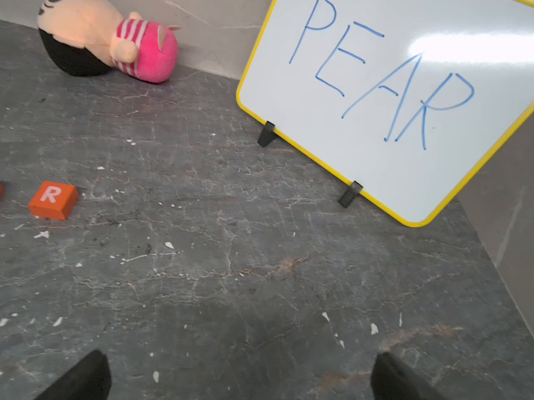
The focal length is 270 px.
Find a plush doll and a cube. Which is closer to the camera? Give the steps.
Plush doll: pixel (91, 39), depth ≈ 35.2 cm
Cube: pixel (55, 198), depth ≈ 25.5 cm
Depths: 25.5 < 35.2
Closer: cube
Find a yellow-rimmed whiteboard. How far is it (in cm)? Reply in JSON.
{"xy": [404, 63], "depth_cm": 29.0}
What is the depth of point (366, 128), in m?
0.320
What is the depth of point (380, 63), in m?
0.302
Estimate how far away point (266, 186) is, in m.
0.338
